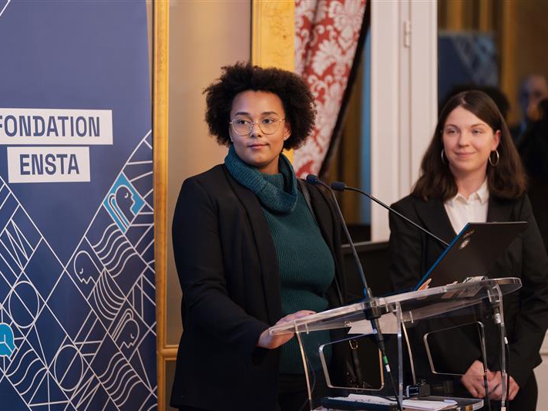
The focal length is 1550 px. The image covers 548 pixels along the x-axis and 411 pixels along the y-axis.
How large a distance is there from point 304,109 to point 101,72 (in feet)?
2.59

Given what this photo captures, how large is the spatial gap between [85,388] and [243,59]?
179cm

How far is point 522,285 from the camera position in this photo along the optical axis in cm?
622

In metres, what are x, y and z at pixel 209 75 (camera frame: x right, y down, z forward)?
(-0.27, -0.55, 6.52)

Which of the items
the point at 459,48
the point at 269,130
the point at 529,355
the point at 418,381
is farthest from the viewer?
the point at 459,48

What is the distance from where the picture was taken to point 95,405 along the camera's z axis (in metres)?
5.57

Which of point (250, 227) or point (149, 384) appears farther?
point (149, 384)

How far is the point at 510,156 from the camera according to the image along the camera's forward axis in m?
6.35

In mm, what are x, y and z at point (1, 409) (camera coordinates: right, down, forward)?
(-927, 693, 5266)

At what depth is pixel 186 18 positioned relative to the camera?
6471mm

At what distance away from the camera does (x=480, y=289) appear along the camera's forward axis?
13.2 ft

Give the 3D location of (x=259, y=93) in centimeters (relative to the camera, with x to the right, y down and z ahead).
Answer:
(-5, -37, 514)

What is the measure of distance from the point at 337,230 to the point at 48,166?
107 cm

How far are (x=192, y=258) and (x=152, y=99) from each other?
187 cm

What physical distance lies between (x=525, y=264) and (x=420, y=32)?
232 centimetres

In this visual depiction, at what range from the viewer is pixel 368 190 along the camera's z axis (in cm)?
834

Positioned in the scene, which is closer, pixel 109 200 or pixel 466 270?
pixel 466 270

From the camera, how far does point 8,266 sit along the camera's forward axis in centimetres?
532

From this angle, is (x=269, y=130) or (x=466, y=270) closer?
(x=466, y=270)

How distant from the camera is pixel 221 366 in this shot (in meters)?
4.55

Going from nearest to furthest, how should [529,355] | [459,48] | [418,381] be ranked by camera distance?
[418,381], [529,355], [459,48]

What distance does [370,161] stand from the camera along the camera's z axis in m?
8.37

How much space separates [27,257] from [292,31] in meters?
1.92
